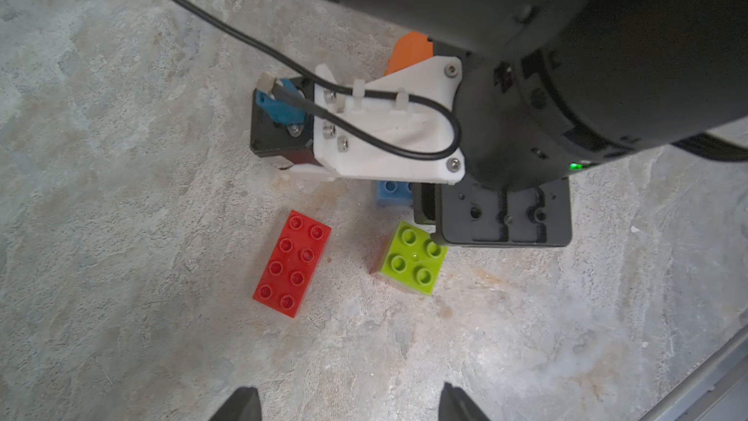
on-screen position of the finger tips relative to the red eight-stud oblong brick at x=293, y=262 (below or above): below
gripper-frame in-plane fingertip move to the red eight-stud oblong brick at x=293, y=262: left by 0.04m, then down by 0.03m
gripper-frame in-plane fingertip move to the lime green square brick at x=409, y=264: right by 0.04m, then down by 0.03m
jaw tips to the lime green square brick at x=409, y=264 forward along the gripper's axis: 0.10m
